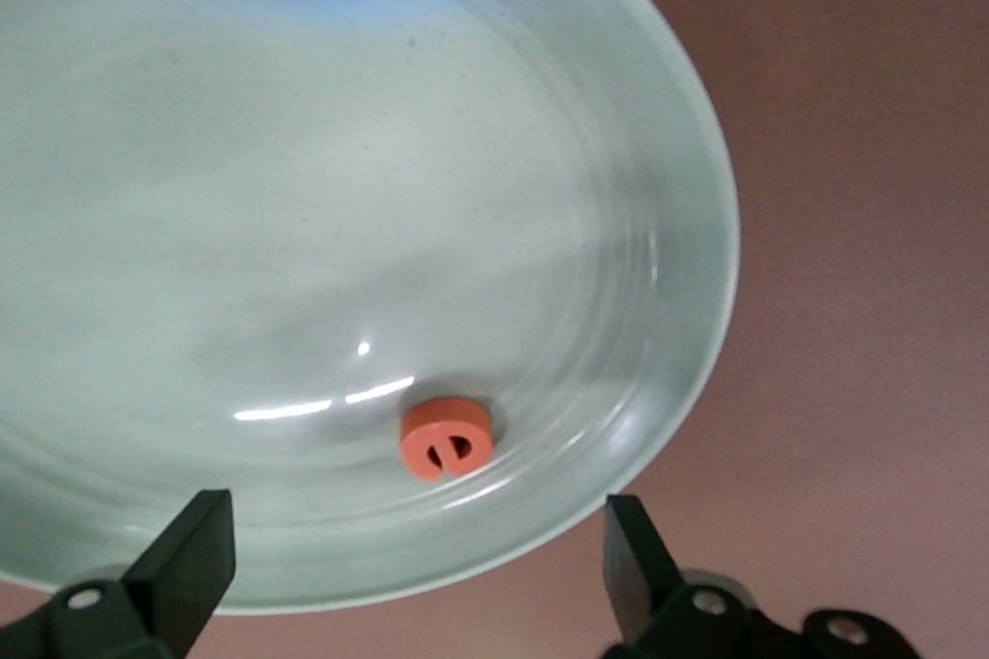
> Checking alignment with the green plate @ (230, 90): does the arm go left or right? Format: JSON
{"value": "left"}
